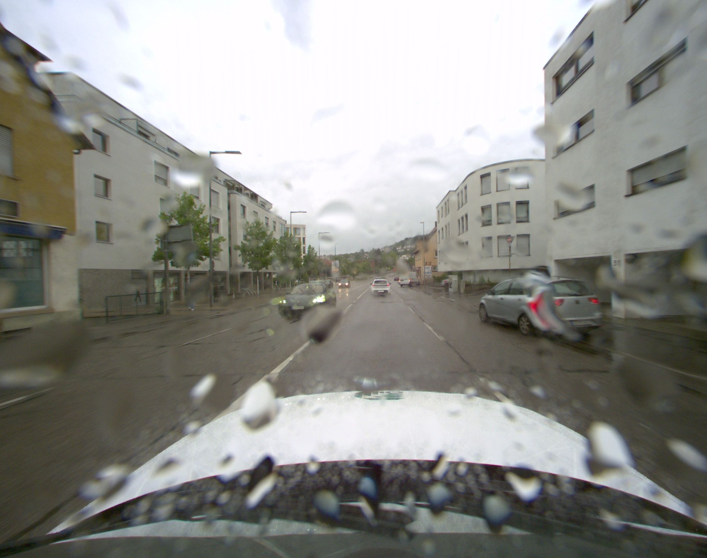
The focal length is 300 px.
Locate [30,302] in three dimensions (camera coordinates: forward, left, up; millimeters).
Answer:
(10399, 10290, -740)

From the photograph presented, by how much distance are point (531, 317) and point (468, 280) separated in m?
21.0

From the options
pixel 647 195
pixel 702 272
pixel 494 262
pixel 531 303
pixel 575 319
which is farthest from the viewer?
pixel 494 262

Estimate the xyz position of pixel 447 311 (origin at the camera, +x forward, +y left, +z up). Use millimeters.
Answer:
(13395, -4321, -1449)

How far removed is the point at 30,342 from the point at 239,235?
111 ft

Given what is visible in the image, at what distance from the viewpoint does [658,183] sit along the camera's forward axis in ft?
27.0

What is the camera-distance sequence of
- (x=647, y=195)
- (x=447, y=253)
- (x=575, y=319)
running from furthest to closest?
(x=447, y=253)
(x=647, y=195)
(x=575, y=319)

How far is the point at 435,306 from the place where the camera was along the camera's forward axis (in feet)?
49.9

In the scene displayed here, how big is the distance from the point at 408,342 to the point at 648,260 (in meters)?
9.05

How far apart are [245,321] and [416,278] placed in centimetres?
4297

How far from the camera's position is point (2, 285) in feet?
31.2

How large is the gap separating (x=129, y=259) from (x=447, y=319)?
23834 millimetres

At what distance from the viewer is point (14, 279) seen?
11294mm

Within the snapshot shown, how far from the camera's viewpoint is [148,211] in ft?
83.6

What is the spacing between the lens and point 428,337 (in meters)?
7.50

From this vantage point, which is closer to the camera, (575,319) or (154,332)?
(575,319)

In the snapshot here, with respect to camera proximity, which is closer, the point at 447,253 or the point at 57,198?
the point at 57,198

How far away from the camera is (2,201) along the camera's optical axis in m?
9.26

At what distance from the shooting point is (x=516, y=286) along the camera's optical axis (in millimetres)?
7370

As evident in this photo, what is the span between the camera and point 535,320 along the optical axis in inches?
283

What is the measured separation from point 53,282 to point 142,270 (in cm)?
1552

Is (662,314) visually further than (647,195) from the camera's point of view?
Yes

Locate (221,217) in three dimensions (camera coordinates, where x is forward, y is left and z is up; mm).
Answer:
(36851, 15497, 7262)
